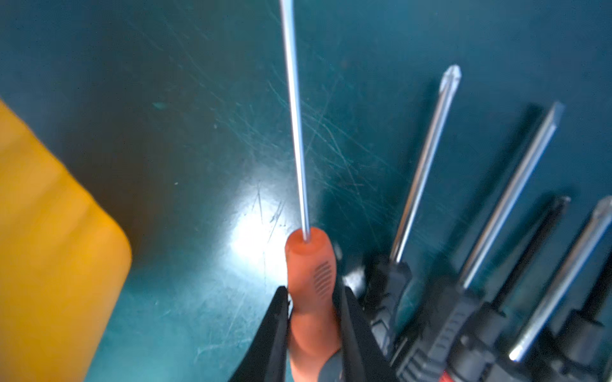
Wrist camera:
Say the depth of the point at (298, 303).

7.8 cm

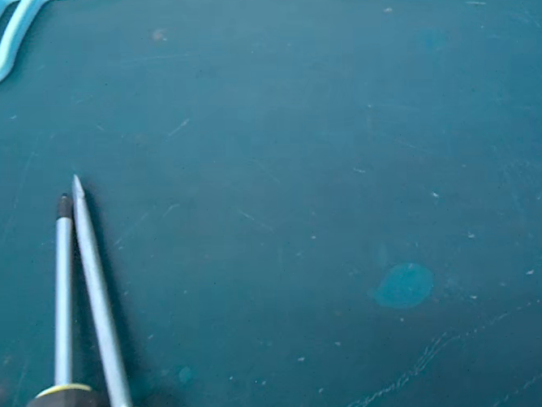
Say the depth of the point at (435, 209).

19.7 cm

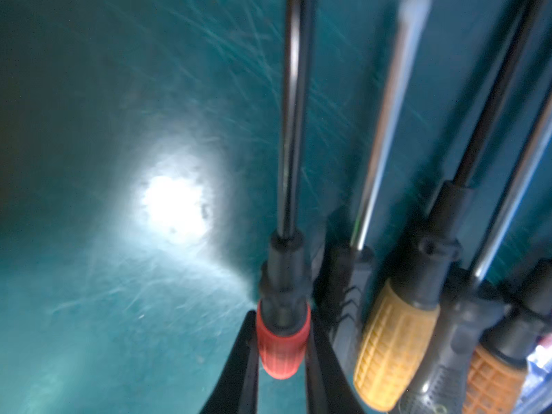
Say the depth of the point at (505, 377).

9.6 cm

